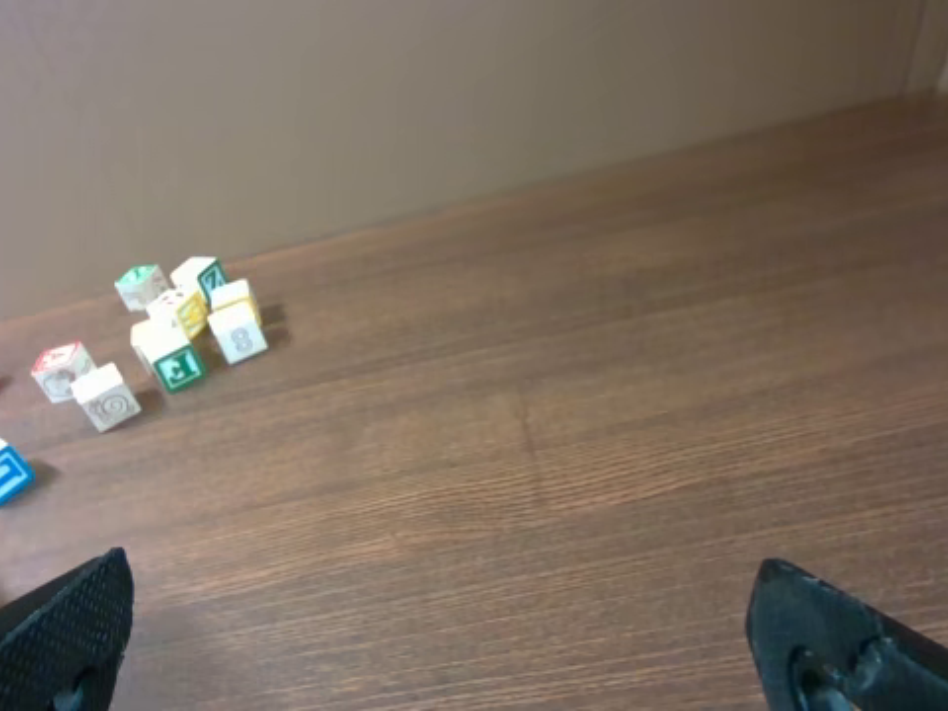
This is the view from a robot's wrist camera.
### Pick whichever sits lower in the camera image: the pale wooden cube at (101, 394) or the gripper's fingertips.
The gripper's fingertips.

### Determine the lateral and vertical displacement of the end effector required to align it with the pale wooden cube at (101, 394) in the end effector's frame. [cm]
Left 22.5 cm, then down 12.7 cm.

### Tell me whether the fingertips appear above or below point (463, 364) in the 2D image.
Below.

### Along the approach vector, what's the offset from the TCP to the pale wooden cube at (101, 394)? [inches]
11.7 in.

